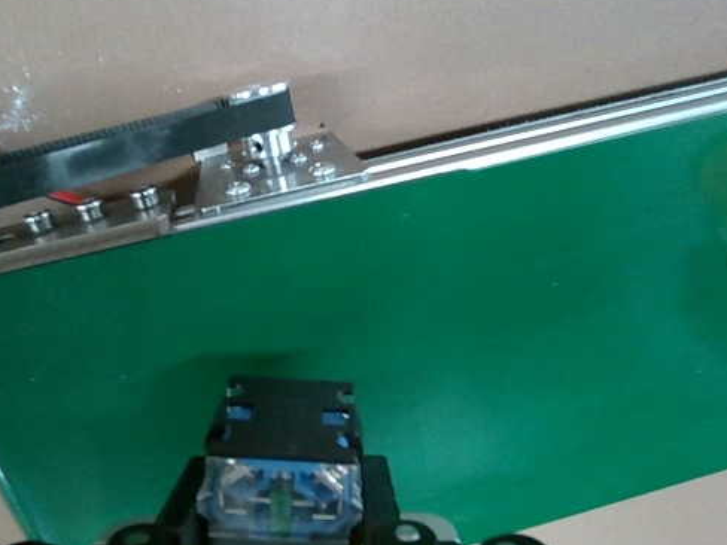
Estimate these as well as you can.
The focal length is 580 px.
Relative to the camera, the spot at pixel x=405, y=507 sits at a depth of 20.5cm.
The camera is separated from the spot at pixel x=639, y=386 by 20.9cm.
In this image, the depth of the spot at pixel x=709, y=134 is roughly 17.6cm.
